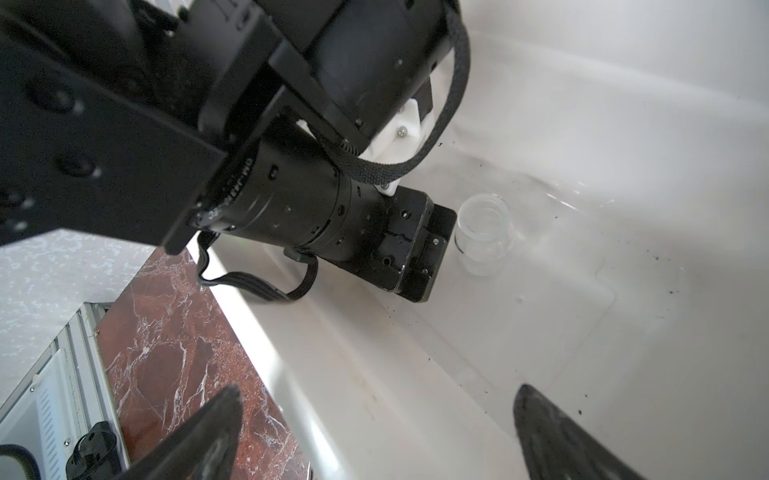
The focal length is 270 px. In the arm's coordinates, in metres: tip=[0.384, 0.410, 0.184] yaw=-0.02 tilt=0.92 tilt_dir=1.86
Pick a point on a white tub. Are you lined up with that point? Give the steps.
White tub: pixel (610, 124)
Spot straight below the gripper: (442, 375)
Error right in the image ~ 0.131 m
Error up in the image ~ 0.138 m
Image right, in the arm's axes = (cos(yaw), sin(yaw)) = (cos(-0.02), sin(-0.02)) = (1.000, -0.020)
Image up, in the arm's axes = (-sin(yaw), cos(yaw)) = (0.020, 1.000)
Move = error right * image right + error up * image up = 0.131 * (1.000, -0.020) + 0.138 * (0.020, 1.000) = (0.134, 0.135) m
Goal = tip + move = (0.384, 0.410) + (0.134, 0.135) = (0.518, 0.545) m
Length of the move = sqrt(0.134**2 + 0.135**2) = 0.190 m
Lined up (within 0.02 m)? 0.190 >= 0.02, so no
